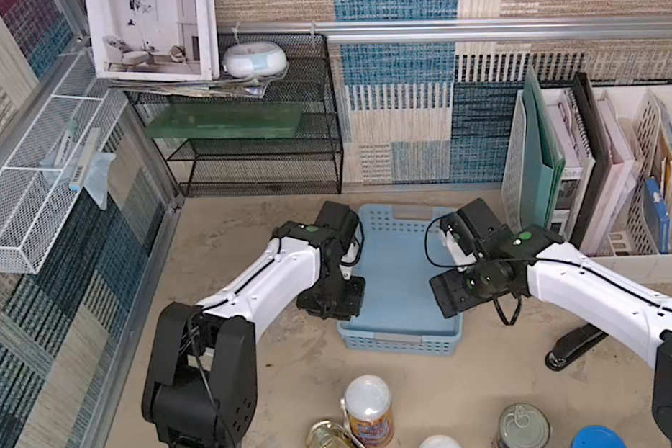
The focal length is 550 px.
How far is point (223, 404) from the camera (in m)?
0.509
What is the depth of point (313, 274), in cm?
68.4
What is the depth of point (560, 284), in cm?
60.7
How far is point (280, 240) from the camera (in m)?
0.675
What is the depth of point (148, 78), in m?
0.825
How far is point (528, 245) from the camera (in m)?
0.667
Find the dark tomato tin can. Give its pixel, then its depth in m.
(524, 432), 0.784 m
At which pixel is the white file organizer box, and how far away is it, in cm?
(619, 166), 83.8 cm
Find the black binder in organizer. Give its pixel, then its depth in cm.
(585, 92), 93.9 cm
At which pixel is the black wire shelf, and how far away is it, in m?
(262, 127), 0.957 m
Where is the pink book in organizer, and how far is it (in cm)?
(612, 214), 99.1 cm
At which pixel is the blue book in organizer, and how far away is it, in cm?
(652, 187), 97.6 cm
